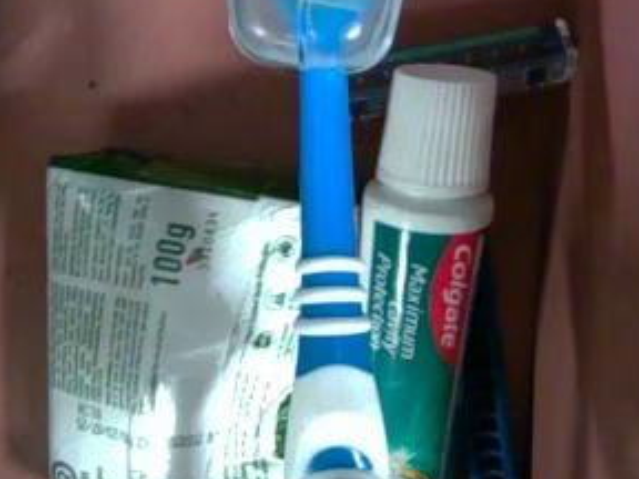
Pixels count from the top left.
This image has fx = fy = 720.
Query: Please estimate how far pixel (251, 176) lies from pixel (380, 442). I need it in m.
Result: I get 0.063 metres.
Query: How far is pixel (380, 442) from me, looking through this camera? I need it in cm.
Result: It's 8.7 centimetres away.
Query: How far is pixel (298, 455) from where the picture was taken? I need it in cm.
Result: It's roughly 8.6 centimetres from the lens.
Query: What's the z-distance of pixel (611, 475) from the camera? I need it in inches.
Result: 4.0 inches from the camera.
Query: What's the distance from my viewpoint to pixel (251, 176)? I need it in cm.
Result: 13.4 centimetres from the camera.
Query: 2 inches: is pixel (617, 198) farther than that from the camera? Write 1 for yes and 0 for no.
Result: 1
